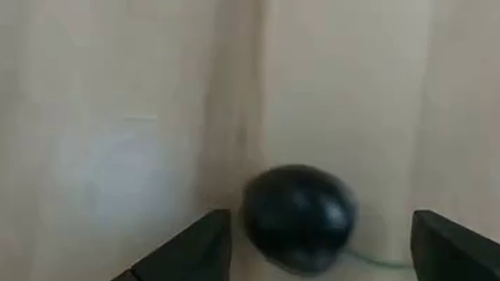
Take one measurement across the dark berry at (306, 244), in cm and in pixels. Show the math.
Physical size ≈ 2.3 cm
Edge pixels: (279, 267), (354, 205)
Size in the image = √((354 - 279)² + (267 - 205)²) = 97 px
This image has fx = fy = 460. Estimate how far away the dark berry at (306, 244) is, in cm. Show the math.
Depth = focal length · physical size / size in the image = 460 · 2.3 / 97 = 10.9 cm
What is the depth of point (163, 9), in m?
0.12
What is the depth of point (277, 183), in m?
0.10
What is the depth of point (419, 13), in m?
0.13
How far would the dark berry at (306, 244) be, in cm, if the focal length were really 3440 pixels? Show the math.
Depth = focal length · physical size / size in the image = 3440 · 2.3 / 97 = 81.6 cm
